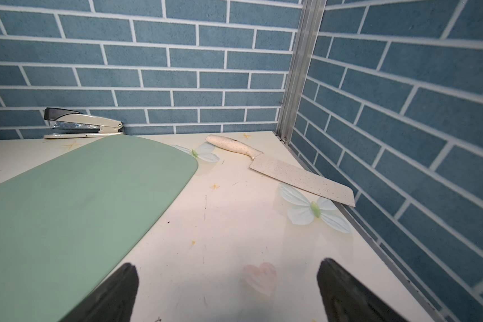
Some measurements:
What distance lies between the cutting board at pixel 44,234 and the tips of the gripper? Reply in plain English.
roughly 10 in
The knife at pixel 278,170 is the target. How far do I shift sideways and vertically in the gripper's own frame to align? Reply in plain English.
Move the gripper 4 in to the right and 4 in down.
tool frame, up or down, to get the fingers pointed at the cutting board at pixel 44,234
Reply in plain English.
It's down.
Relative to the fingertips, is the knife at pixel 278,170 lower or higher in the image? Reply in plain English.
The knife at pixel 278,170 is higher in the image.
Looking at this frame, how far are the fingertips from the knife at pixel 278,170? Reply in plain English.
My estimate: 12 in.
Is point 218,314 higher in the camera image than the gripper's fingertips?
No.
